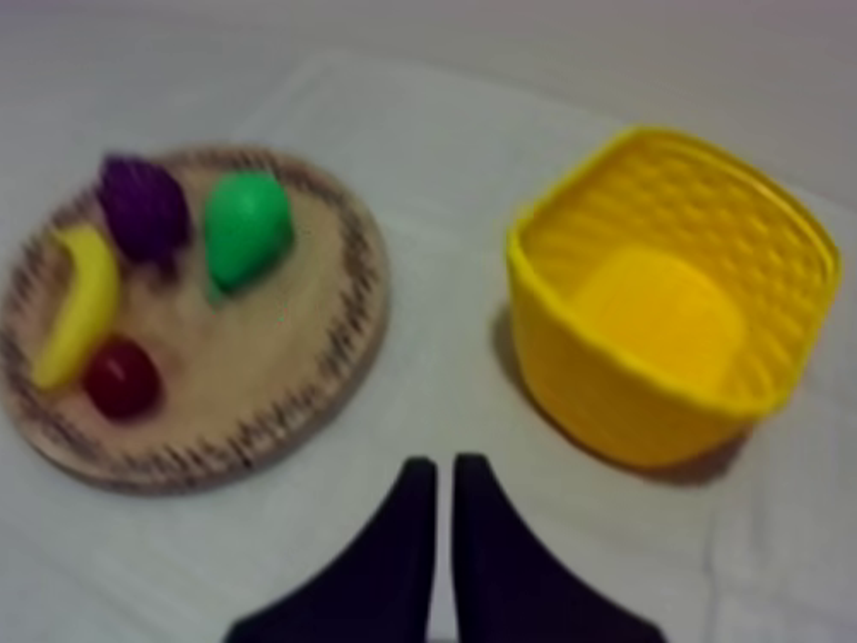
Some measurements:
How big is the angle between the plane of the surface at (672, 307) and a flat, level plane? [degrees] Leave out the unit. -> 1
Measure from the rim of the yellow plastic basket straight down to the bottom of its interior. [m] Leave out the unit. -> 0.107
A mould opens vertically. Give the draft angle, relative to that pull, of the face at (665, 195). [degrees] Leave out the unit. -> 8
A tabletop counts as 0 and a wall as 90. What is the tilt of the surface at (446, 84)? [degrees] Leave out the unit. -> 0
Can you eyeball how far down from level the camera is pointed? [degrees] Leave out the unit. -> 53
